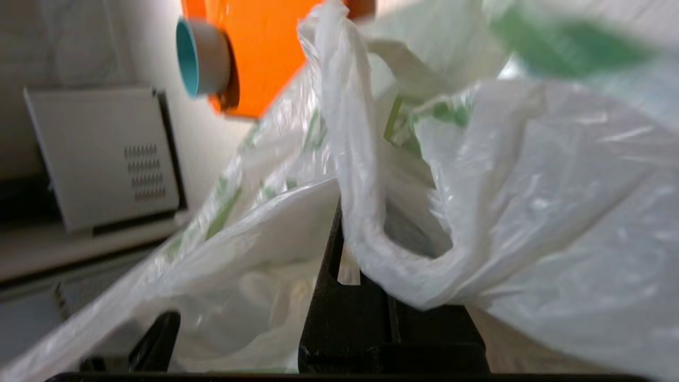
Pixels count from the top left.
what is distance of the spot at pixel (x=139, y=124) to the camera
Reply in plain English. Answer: I'd estimate 0.851 metres.
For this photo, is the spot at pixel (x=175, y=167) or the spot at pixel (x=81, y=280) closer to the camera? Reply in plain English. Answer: The spot at pixel (x=81, y=280) sits closer.
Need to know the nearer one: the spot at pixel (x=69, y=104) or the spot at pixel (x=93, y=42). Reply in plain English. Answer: The spot at pixel (x=69, y=104) is nearer.
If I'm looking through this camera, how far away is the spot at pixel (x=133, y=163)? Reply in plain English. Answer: That's 0.862 metres.
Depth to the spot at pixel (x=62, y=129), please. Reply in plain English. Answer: That's 0.757 metres.
